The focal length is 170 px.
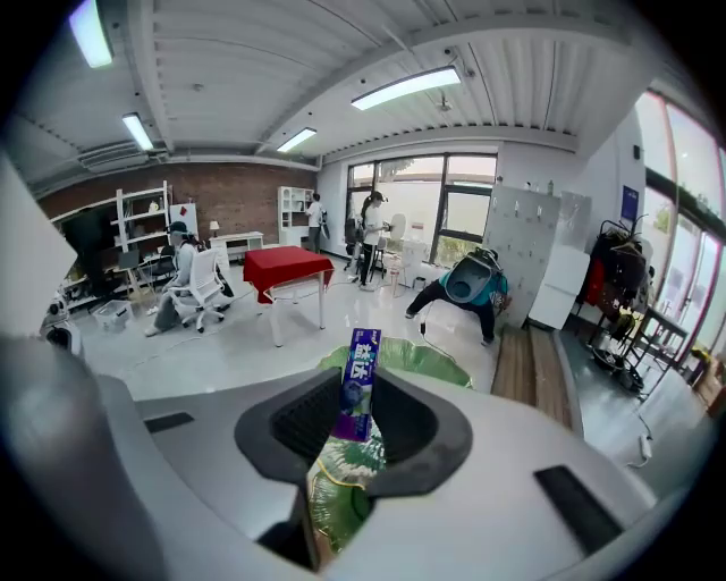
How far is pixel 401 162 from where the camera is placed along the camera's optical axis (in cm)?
322.9

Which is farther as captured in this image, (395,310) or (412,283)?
(412,283)

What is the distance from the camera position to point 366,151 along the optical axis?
329.0 centimetres

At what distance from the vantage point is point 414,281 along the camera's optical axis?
307.8 cm

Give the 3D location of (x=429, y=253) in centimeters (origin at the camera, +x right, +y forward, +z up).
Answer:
(141.6, 331.9, 66.7)

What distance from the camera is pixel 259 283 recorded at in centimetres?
121.9

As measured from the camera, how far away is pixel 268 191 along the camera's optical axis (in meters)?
3.89

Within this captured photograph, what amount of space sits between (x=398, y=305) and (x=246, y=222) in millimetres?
4183

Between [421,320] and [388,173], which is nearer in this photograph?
[421,320]

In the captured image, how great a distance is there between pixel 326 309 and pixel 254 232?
326.5 centimetres

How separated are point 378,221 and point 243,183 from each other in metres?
3.61

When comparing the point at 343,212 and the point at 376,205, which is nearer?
the point at 376,205

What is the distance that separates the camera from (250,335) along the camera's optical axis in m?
1.60

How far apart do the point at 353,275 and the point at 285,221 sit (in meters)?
2.58

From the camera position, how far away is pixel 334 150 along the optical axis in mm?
3798

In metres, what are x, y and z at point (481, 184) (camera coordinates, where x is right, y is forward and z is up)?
(2.108, 2.348, 1.765)

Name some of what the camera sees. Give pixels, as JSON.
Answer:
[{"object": "purple gum pack", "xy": [361, 386]}]

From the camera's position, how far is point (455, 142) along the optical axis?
2175 mm
